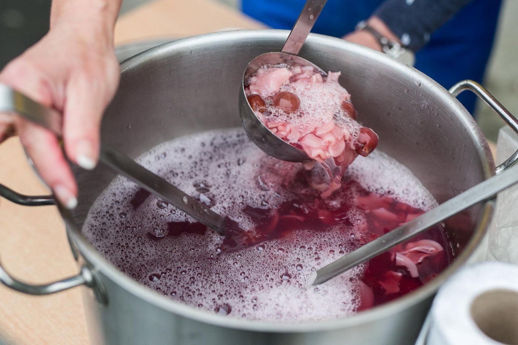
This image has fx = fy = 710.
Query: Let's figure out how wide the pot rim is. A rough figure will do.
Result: The estimated width of the pot rim is 39 cm.
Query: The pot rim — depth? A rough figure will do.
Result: The pot rim lies at roughly 62 cm from the camera.
